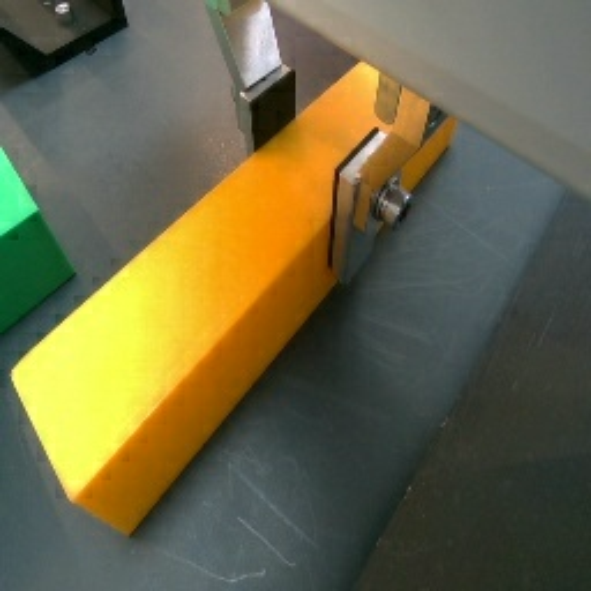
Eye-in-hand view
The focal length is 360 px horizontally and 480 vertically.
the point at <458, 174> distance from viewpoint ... 7 inches.
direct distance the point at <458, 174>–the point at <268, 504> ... 6 inches.
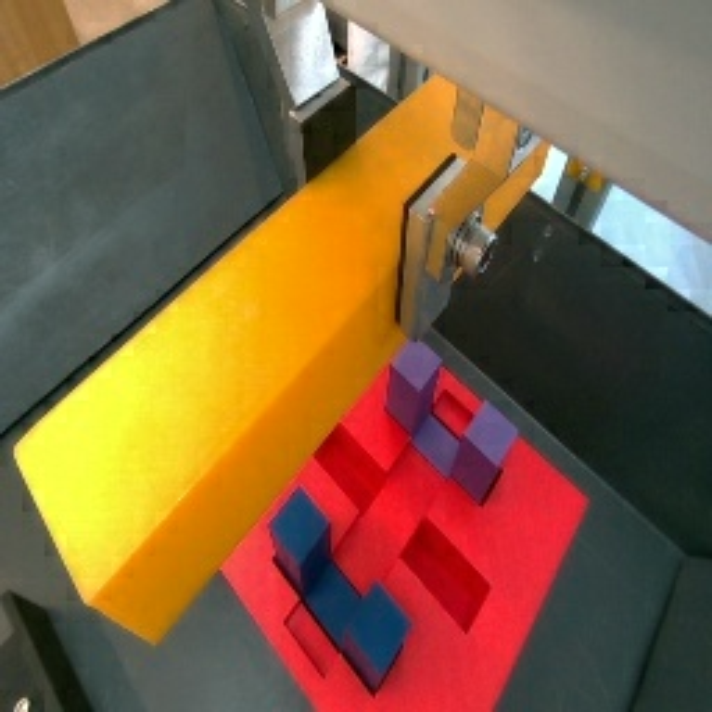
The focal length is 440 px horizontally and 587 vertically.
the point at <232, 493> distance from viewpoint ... 4 inches.
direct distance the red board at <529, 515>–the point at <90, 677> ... 14 inches.
